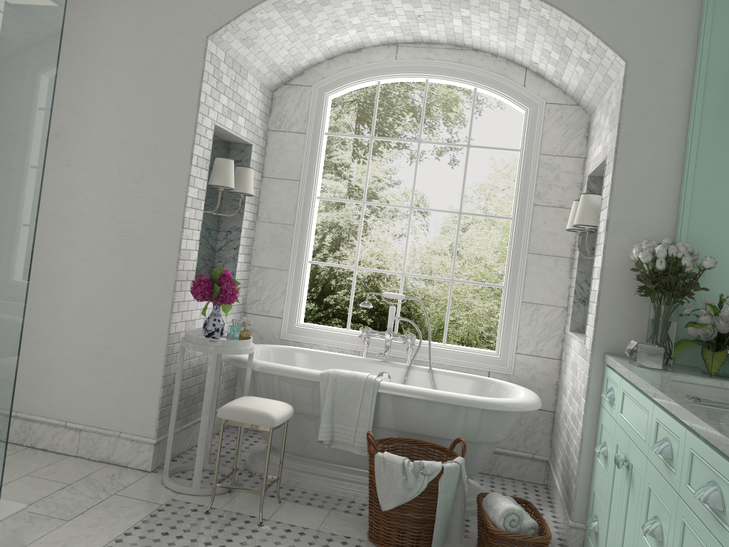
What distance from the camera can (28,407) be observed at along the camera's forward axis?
4113 mm

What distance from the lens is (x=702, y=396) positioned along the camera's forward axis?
2.33m

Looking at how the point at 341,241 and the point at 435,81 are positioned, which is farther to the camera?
the point at 341,241

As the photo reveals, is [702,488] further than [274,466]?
No

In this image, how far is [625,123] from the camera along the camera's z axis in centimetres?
347

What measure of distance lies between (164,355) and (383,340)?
1693 millimetres

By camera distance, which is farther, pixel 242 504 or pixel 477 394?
pixel 477 394

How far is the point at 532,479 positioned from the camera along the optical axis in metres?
4.64

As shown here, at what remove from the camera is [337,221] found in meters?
10.3

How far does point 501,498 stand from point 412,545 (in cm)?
52

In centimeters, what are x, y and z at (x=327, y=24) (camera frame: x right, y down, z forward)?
(-26, -157, 447)

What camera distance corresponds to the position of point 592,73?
3991mm

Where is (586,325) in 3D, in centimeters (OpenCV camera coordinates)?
(130, 46, 369)

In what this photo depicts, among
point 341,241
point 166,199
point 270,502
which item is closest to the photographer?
point 270,502

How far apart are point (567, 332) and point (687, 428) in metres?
2.47

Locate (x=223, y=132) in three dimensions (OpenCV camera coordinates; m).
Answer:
(-1.00, -0.81, 4.46)

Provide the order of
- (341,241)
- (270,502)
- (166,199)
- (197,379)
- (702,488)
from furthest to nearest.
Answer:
(341,241)
(197,379)
(166,199)
(270,502)
(702,488)

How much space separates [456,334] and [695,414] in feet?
26.0

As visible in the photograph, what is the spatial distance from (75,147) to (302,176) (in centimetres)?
168

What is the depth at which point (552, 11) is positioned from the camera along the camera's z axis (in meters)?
3.62

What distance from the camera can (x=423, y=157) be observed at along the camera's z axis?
10.0 metres

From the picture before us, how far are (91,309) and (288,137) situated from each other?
202cm

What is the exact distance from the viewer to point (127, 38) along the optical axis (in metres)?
4.08
